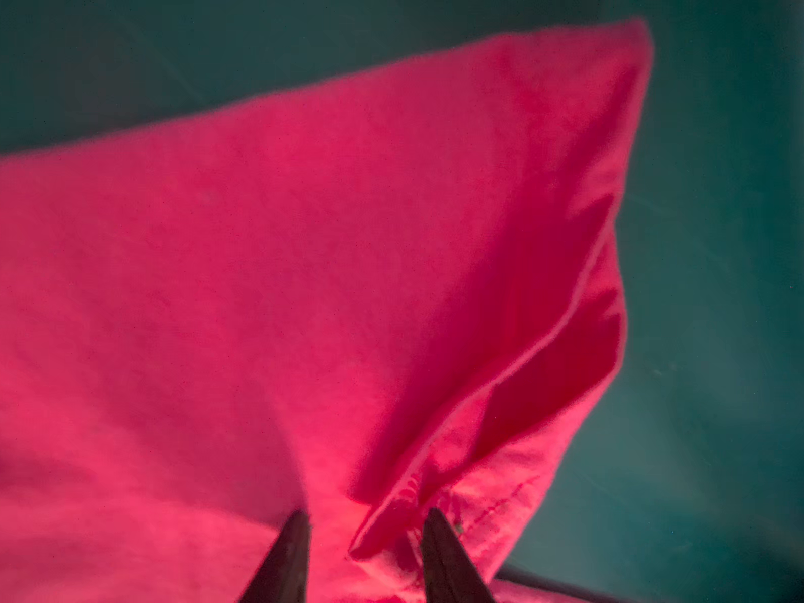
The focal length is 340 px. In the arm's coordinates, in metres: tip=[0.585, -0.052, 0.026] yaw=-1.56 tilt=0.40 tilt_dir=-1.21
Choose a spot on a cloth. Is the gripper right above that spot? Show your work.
Cloth: pixel (268, 306)
Where the gripper would land: (350, 495)
Gap right in the image ~ -0.018 m
Gap up in the image ~ 0.057 m
Image right, in the arm's axes = (cos(yaw), sin(yaw)) = (cos(-1.56), sin(-1.56)) = (0.011, -1.000)
Image up, in the arm's axes = (-sin(yaw), cos(yaw)) = (1.000, 0.011)
Move = gap right * image right + gap up * image up = -0.018 * (0.011, -1.000) + 0.057 * (1.000, 0.011) = (0.057, 0.019) m
Goal = tip + move = (0.585, -0.052) + (0.057, 0.019) = (0.642, -0.033) m
Distance to move = sqrt(0.057**2 + 0.019**2) = 0.060 m
Lined up (within 0.02 m)? 0.060 >= 0.02, so no
